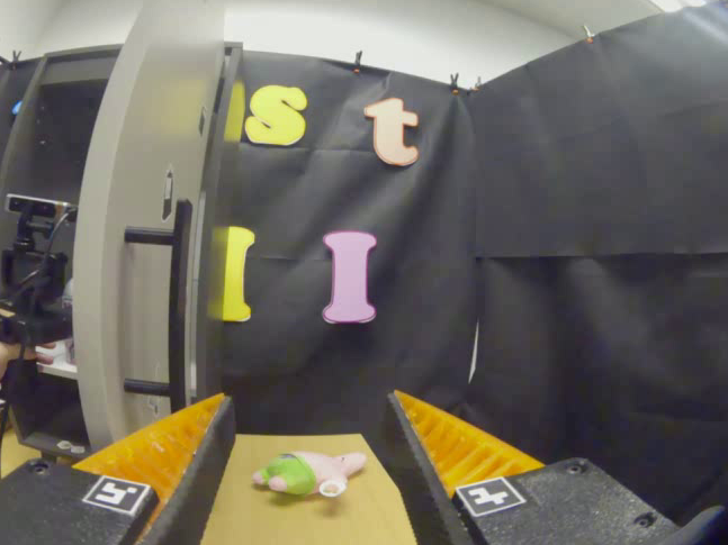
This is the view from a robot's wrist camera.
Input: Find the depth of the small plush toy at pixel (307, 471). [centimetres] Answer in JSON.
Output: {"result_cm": 50.8}
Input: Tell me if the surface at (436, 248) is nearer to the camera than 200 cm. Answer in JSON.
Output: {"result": true}
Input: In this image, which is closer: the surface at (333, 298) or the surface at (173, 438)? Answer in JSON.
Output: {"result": "surface at (173, 438)"}
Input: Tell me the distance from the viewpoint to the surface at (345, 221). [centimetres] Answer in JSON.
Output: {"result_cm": 87.3}
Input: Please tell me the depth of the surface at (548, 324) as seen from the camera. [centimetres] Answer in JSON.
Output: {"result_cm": 72.7}
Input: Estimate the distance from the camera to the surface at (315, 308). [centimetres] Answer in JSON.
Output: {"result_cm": 84.8}
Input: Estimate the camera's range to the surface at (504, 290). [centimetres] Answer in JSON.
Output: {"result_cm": 85.2}
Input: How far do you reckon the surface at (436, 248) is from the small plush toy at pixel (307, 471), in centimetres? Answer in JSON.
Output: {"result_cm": 65.8}
